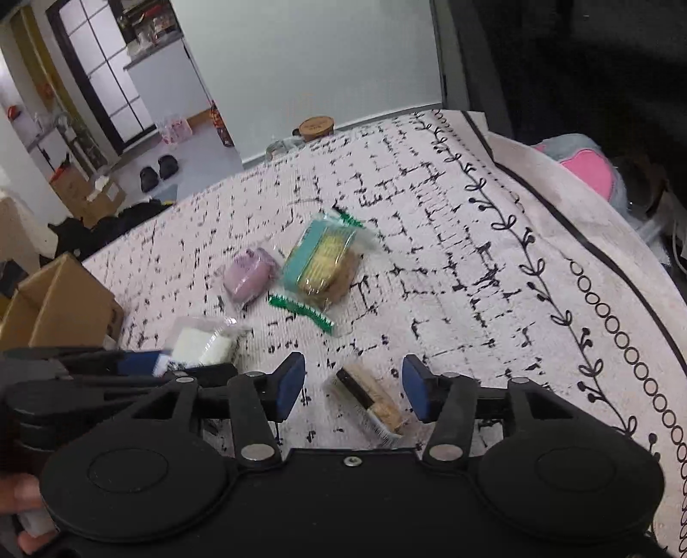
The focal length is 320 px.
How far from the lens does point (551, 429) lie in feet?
0.187

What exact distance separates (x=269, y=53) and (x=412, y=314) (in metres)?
1.213

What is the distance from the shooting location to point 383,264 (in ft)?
0.696

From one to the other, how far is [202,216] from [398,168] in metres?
0.225

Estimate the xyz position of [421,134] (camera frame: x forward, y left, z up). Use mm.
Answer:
(295, -69, 151)

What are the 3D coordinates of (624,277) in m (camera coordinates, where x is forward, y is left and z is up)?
(0.149, -0.172, 0.003)

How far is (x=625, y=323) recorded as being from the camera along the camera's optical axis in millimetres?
136

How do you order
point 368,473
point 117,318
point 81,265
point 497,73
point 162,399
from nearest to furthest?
point 368,473 → point 162,399 → point 497,73 → point 81,265 → point 117,318

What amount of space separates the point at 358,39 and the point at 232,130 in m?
0.624

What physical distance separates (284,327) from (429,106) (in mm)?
1346

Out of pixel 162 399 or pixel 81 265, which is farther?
pixel 81 265

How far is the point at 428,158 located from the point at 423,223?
0.077m

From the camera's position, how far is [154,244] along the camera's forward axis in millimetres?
333

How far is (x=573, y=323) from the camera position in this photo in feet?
0.501

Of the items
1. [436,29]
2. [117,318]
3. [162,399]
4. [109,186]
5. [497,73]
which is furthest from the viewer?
[109,186]

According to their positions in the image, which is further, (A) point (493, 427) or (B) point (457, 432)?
(A) point (493, 427)

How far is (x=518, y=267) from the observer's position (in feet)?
0.604

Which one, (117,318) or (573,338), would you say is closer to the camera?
(573,338)

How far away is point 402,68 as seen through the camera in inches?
42.56

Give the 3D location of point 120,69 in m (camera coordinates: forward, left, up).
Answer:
(1.772, 2.029, 1.871)

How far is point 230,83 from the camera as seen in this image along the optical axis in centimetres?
100.6

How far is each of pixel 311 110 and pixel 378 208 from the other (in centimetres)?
112.5

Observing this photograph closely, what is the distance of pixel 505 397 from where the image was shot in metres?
0.082
